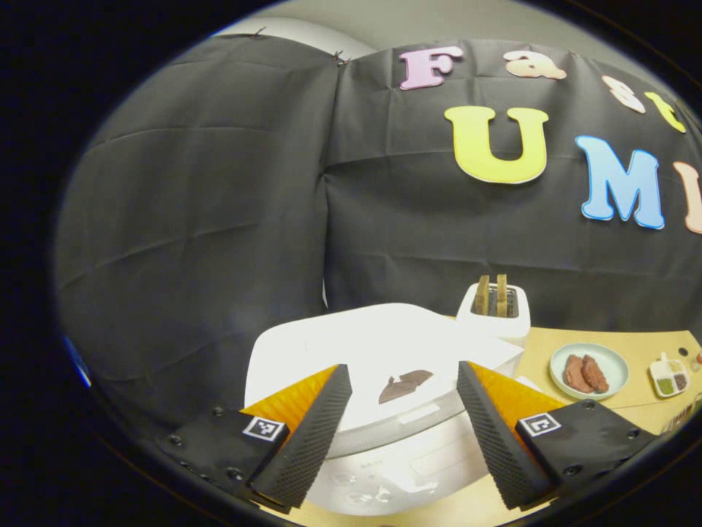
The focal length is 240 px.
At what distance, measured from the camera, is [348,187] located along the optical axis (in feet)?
2.94

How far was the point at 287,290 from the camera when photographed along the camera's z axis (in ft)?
2.94

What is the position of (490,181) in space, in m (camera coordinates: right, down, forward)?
(0.402, -0.286, 0.564)

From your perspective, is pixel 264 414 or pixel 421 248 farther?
pixel 421 248

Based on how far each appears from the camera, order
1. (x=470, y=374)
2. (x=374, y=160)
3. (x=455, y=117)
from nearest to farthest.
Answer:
(x=470, y=374) < (x=455, y=117) < (x=374, y=160)

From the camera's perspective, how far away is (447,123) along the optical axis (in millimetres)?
614

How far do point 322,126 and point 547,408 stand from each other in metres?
1.19

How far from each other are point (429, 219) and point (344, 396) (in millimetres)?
693

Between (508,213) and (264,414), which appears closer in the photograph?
(264,414)

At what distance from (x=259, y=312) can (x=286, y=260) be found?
0.814 ft

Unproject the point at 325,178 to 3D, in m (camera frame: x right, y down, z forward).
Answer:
(-0.129, -0.428, 0.980)

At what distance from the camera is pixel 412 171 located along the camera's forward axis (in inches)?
28.47

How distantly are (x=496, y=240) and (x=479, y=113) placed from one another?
1.648 ft

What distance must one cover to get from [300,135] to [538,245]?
3.305 ft

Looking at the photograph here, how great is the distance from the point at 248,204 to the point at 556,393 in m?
1.04

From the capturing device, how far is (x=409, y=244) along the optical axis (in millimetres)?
769

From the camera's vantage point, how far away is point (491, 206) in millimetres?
583

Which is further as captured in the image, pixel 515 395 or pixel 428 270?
pixel 428 270

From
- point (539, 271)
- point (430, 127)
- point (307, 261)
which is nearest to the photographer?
point (539, 271)

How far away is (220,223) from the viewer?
67.9cm

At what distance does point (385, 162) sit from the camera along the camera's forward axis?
78.4 cm

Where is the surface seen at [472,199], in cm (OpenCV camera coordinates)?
(36.0, -22.7, 61.6)

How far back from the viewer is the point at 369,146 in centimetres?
82.0
